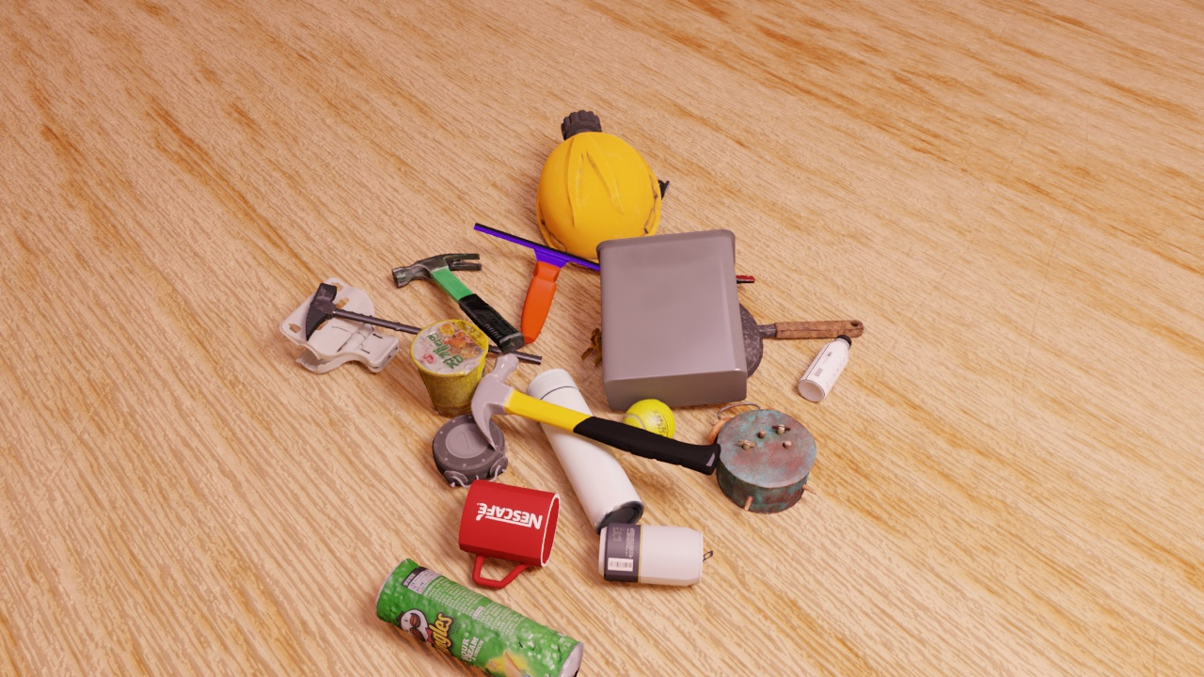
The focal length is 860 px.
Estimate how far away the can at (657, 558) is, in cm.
97.8
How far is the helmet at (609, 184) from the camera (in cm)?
135.8
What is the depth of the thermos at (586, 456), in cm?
107.9
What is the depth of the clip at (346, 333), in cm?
122.2
